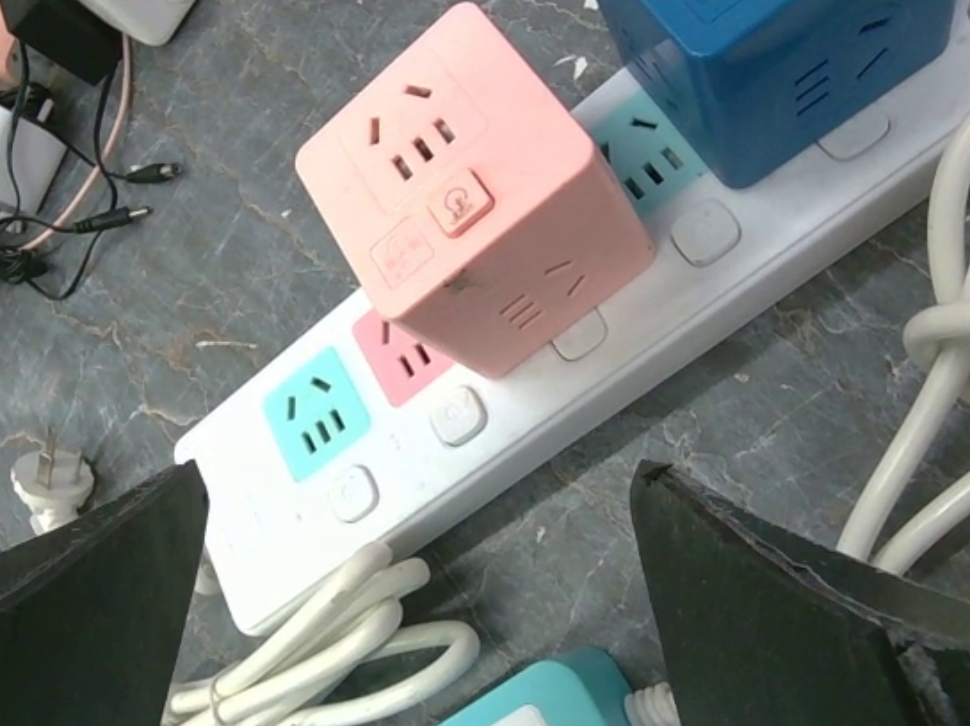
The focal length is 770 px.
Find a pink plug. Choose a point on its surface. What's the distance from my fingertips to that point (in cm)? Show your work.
Where the fingertips would meet: at (416, 480), depth ~ 15.0 cm
Pink plug: at (483, 223), depth ~ 16.3 cm
Ahead = object depth - fingertip depth = 16.3 - 15.0 = 1.3 cm
Right of the fingertips ~ 1.4 cm
Down from the fingertips ~ -5.3 cm
Distance = sqrt(ahead**2 + right**2 + down**2) = sqrt(1.3**2 + 1.4**2 + (-5.3)**2) = 5.6 cm
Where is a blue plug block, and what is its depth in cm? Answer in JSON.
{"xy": [766, 48], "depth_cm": 15.1}
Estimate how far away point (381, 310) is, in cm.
17.1
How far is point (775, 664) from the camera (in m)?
0.089
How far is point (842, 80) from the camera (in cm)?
17.2
